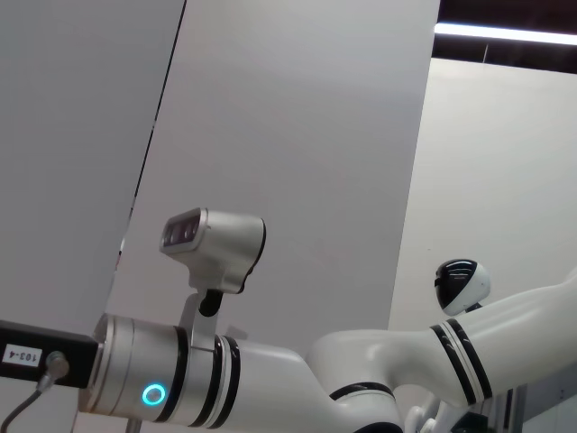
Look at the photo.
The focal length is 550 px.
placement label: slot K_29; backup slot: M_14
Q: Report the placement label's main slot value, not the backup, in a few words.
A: Slot K_29
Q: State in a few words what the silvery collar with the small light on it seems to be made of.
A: Metal
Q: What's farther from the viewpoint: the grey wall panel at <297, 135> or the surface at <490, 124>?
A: My answer is the surface at <490, 124>.
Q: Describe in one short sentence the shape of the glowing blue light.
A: It is a circular ring.
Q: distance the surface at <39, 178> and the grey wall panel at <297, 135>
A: It's about 0.37 m.
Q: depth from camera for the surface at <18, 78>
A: It's roughly 0.56 m from the lens.
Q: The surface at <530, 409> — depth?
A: I'd say 1.81 m.
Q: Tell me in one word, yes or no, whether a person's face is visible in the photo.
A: No
